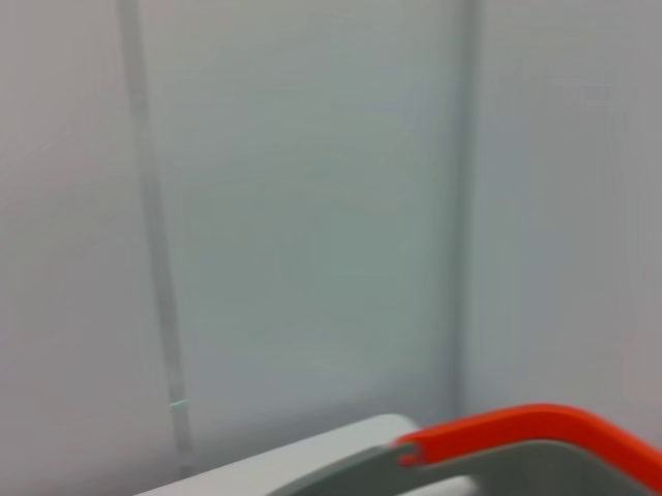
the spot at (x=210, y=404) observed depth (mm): 735
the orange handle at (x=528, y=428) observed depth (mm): 446
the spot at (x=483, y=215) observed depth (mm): 668
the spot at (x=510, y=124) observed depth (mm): 601
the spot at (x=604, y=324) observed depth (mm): 529
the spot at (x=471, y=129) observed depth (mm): 665
